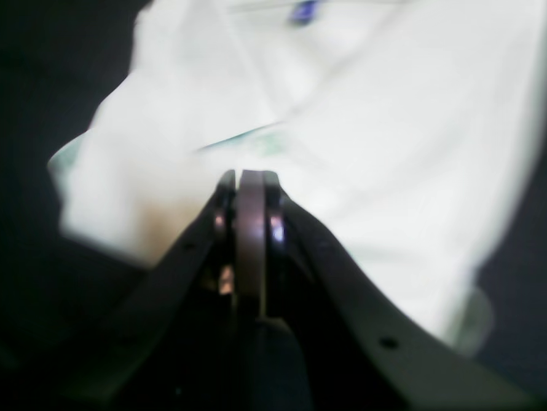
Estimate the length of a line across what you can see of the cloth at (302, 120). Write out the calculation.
Physical size ≈ 25.4 cm
Opposite edges: (128, 76), (527, 178)
Size in pixels = √((527 - 128)² + (178 - 76)²) = 412 px
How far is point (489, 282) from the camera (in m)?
0.160
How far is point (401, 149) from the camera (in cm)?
18.2
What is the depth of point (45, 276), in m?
0.254
